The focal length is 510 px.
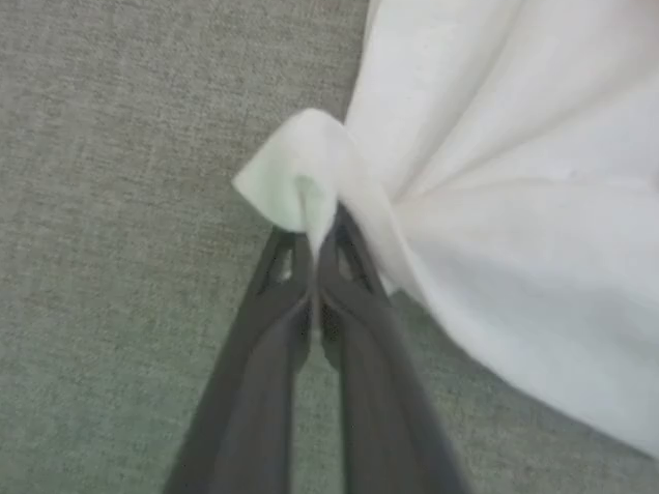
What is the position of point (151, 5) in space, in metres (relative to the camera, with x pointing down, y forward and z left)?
(-0.057, 0.110, 0.042)

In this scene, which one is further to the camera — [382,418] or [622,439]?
[622,439]

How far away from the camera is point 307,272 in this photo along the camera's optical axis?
0.274ft

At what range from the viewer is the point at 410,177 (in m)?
0.11

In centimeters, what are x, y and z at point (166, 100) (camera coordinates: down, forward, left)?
(-3.3, 10.9, 3.7)

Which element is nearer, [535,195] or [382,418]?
[382,418]

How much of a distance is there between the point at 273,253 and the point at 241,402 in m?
0.03

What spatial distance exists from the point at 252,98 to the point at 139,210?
0.116 feet

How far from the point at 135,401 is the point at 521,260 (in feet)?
0.27

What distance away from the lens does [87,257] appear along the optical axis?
0.11 meters

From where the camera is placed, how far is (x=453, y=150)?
0.11 metres

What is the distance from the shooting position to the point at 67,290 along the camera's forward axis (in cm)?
10.8

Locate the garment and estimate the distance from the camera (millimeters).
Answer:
(546, 241), 98 millimeters

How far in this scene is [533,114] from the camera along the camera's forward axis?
4.23 inches

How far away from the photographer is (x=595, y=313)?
0.10 metres

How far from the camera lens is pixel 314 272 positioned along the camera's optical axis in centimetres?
8.5
